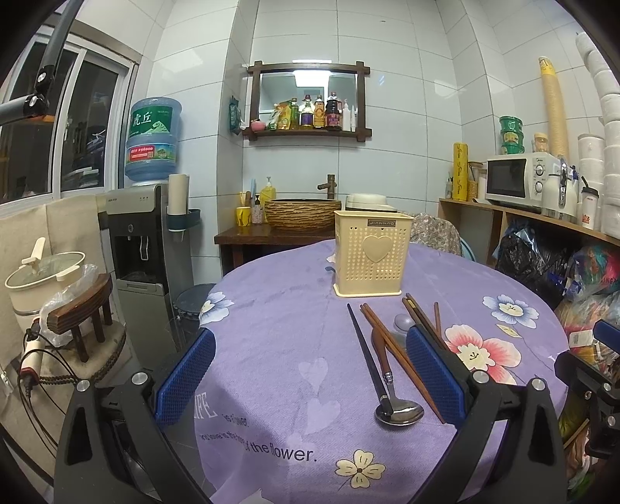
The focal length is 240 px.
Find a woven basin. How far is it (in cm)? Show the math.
Position in the image: (291, 214)
Endpoints: (302, 199), (302, 231)
Apparent size = 231 − 199 = 32 px
Physical size ≈ 14.2 cm
Distance from the camera = focal length × physical size / apparent size = 240 × 14.2 / 32 = 106.5 cm
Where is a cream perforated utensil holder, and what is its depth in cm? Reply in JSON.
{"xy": [371, 240], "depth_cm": 41.2}
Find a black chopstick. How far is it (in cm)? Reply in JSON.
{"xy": [379, 389], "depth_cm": 22.1}
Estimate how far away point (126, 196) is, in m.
0.744
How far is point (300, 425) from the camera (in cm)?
18.1
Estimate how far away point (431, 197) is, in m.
1.407
